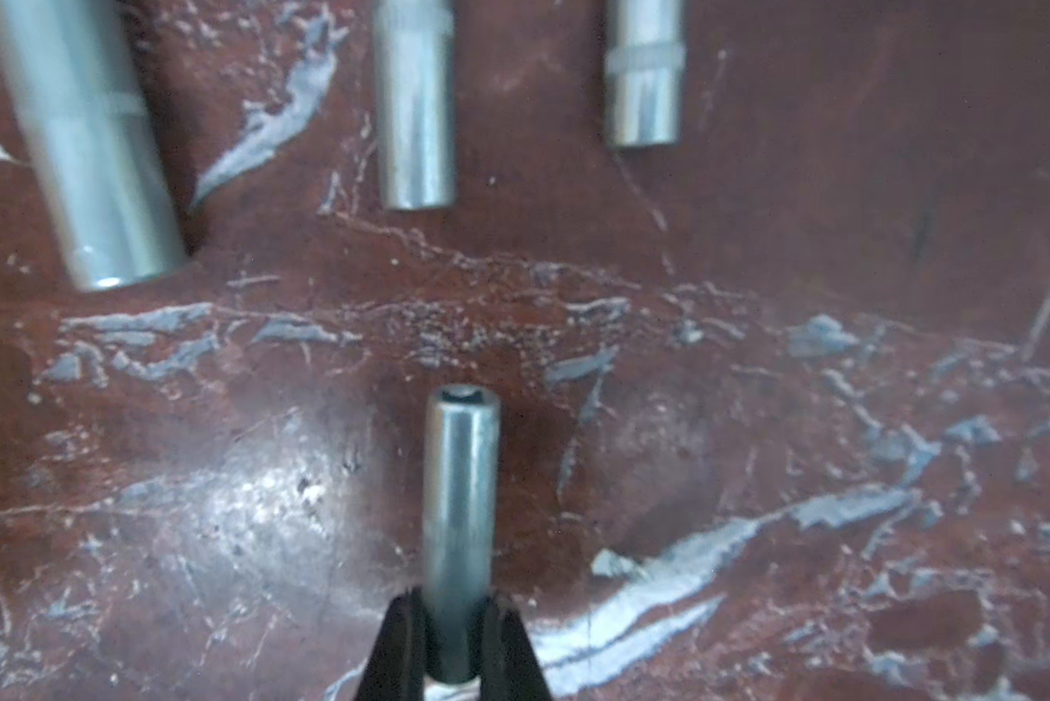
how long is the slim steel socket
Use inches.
I'd guess 1.9 inches.

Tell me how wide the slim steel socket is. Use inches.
It measures about 0.5 inches.

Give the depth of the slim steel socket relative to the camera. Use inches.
It's 3.4 inches away.

